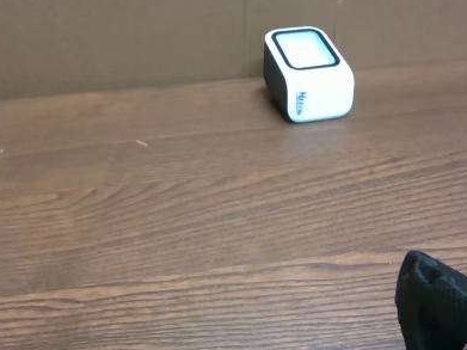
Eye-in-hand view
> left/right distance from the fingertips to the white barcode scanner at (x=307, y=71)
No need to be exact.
15 cm to the right
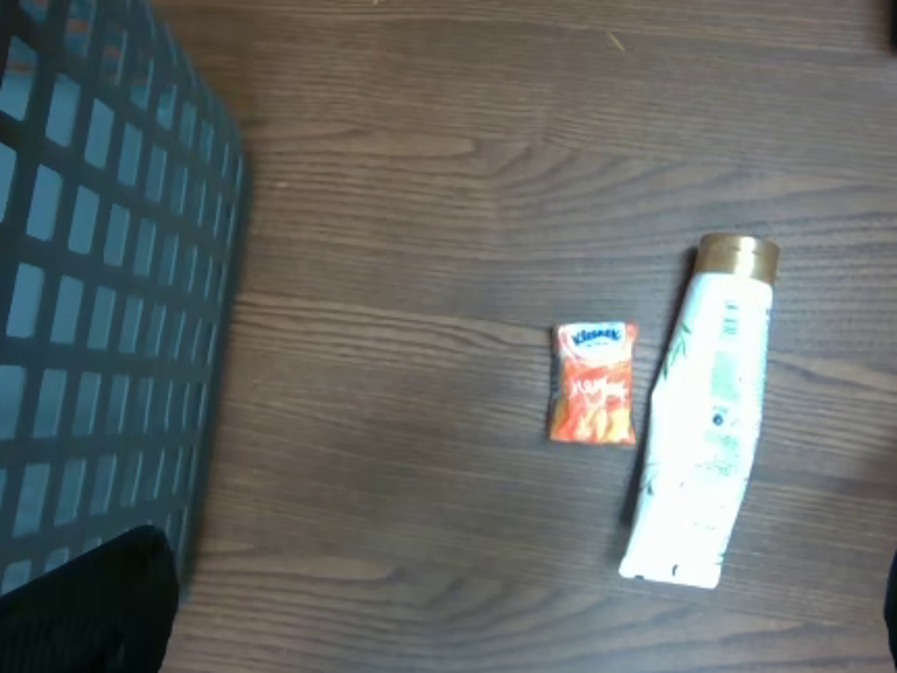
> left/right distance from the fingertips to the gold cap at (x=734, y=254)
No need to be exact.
13 cm to the right
